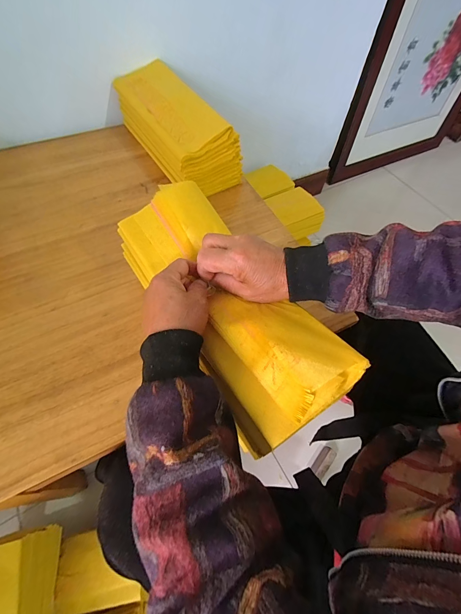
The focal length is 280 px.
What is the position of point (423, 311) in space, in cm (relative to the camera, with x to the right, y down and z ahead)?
(19.5, 0.5, 28.4)

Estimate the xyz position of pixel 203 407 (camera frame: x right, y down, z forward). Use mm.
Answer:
(-21, 81, 227)

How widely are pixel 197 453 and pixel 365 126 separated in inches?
55.19

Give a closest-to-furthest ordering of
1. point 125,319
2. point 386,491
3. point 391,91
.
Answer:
point 386,491
point 125,319
point 391,91

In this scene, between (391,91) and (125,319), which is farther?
(391,91)

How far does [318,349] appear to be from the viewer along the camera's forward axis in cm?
25.9

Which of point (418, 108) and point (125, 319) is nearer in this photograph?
point (125, 319)

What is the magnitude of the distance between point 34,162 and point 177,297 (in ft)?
1.797

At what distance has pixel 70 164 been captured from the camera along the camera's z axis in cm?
58.7

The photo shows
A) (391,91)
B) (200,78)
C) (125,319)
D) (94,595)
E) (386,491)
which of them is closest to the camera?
(386,491)

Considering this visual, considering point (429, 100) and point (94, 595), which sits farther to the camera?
point (429, 100)

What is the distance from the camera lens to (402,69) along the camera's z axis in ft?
3.377

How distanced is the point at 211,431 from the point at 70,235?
43.6 centimetres

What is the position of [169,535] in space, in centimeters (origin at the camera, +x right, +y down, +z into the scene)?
(-3.9, 14.6, 17.9)

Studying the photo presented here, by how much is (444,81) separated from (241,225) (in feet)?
4.287

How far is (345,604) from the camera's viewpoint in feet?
0.591

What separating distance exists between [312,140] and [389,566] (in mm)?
1213

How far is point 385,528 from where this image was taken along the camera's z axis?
0.662 feet

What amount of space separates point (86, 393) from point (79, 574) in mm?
446

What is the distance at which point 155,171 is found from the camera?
1.894 ft

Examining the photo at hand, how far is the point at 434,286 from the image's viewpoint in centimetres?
26.5

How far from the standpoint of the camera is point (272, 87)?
907mm

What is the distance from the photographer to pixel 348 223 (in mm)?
1295
